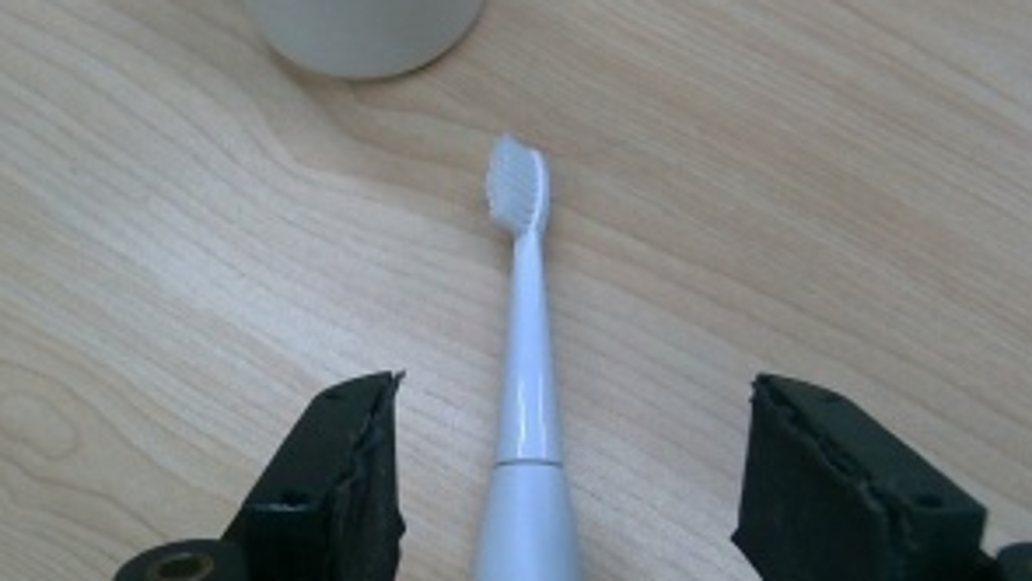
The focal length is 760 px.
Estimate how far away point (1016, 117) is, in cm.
20.6
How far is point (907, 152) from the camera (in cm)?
20.3
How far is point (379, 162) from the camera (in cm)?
20.5
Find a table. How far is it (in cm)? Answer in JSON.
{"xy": [29, 278], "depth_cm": 19.7}
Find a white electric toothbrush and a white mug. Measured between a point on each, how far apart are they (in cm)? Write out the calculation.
White electric toothbrush: at (526, 540), depth ≈ 15.4 cm
White mug: at (362, 5), depth ≈ 18.7 cm
Gap across the image ≈ 13.1 cm
Depth gap = 18.7 - 15.4 = 3.3 cm
Distance = sqrt(gap across the image^2 + depth gap^2) = sqrt(13.1^2 + 3.3^2) = 13.5 cm
